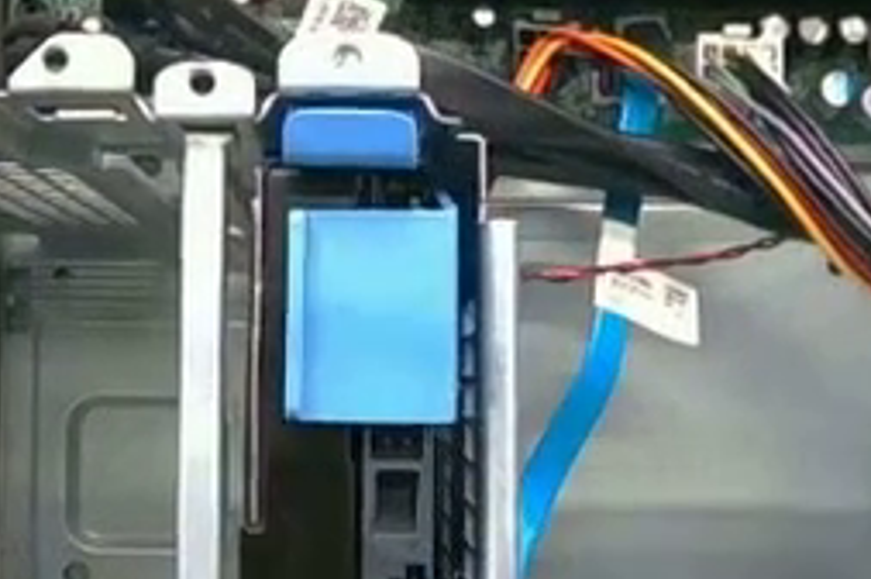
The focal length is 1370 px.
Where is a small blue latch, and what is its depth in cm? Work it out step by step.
Location: (370, 346)
Edges: (373, 211), (373, 422)
Span in the image = 422 - 211 = 211 px
Actual span ~ 2.6 cm
Depth = focal length * actual span / span in the image = 1370 * 2.6 / 211 = 16.9 cm
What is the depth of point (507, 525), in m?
0.176
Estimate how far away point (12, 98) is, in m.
0.171
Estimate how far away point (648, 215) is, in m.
0.268
